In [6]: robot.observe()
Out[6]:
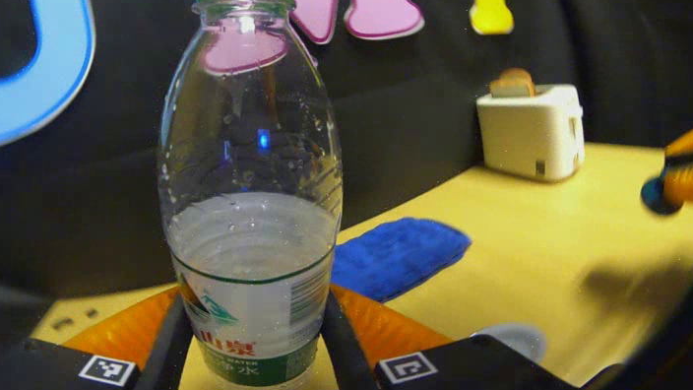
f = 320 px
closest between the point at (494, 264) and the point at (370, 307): point at (370, 307)
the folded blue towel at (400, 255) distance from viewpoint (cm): 38.9
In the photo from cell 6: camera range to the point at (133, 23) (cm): 26.0
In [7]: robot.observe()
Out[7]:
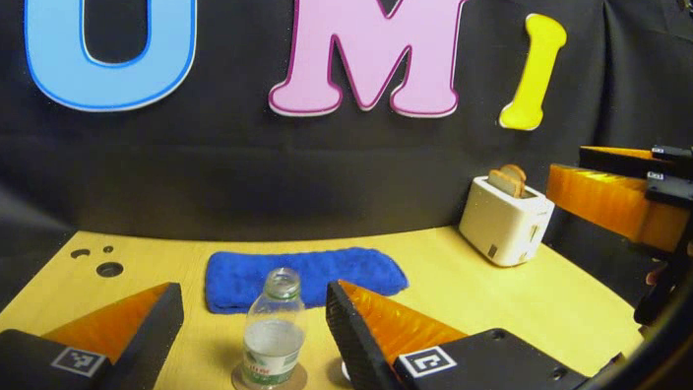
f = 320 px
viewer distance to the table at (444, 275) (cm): 64.2
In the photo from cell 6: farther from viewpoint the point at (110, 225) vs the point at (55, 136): point at (110, 225)
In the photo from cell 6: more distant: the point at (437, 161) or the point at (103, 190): point at (437, 161)
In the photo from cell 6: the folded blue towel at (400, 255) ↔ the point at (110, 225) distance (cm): 39.7
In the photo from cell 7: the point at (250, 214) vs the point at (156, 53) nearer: point at (156, 53)
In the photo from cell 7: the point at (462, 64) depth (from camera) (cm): 55.2
